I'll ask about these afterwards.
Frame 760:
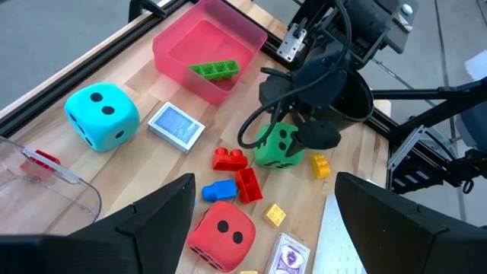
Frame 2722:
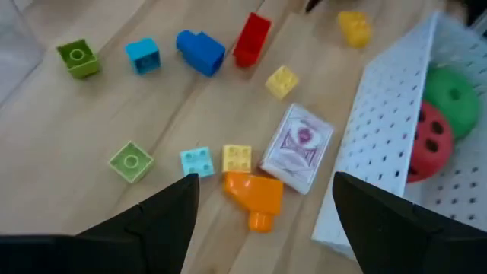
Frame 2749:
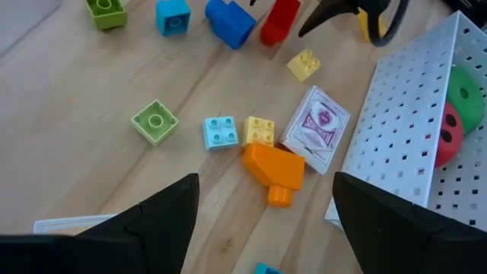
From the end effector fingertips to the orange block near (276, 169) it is 15.2 centimetres.
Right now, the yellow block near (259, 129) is 17.1 centimetres from the gripper tips.
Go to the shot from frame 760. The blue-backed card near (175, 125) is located 39.5 centimetres from the end effector's fingertips.
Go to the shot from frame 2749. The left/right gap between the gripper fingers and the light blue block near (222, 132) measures 3.6 centimetres left.
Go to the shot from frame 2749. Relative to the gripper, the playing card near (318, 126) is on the right.
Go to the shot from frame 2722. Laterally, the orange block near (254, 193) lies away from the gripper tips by 0.1 centimetres left.
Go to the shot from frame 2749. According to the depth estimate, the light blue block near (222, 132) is 26.1 centimetres from the camera.
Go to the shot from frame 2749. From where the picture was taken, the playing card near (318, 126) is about 30.8 centimetres away.
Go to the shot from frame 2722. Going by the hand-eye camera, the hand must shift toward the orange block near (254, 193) down.
